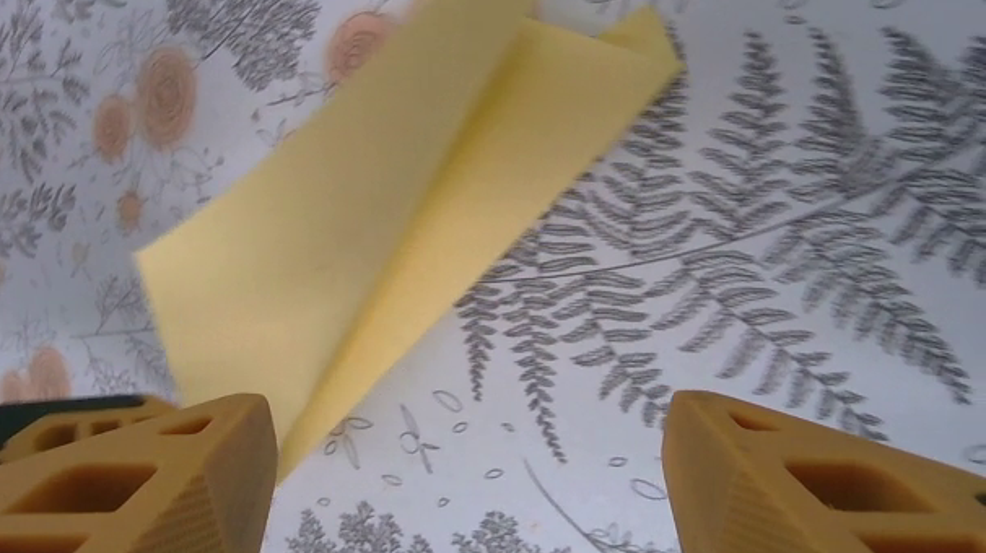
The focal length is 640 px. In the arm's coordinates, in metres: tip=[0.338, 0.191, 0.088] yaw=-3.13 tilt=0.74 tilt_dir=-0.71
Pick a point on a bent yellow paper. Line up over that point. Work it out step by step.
Bent yellow paper: at (482, 145)
Where the gripper would land: (643, 332)
Offset right in the image ≈ -0.040 m
Offset up in the image ≈ 0.046 m
Image right, in the arm's axes = (cos(yaw), sin(yaw)) = (cos(-3.13), sin(-3.13)) = (-1.000, -0.012)
Image up, in the arm's axes = (-sin(yaw), cos(yaw)) = (0.012, -1.000)
Move = offset right × image right + offset up × image up = -0.040 × (-1.000, -0.012) + 0.046 × (0.012, -1.000) = (0.041, -0.046) m
New position = tip + move = (0.338, 0.191) + (0.041, -0.046) = (0.379, 0.145) m
Length of the move = √(0.041² + (-0.046)²) = 0.062 m
Lined up already (within 0.02 m)? 0.062 ≥ 0.02, so no
